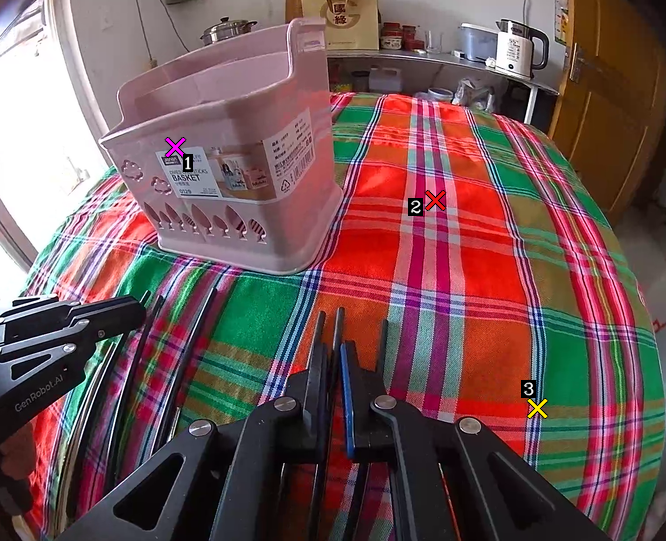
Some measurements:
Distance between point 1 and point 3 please Approximately 23.0 cm.
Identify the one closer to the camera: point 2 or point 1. Point 1 sits closer.
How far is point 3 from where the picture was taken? 9.8 cm.
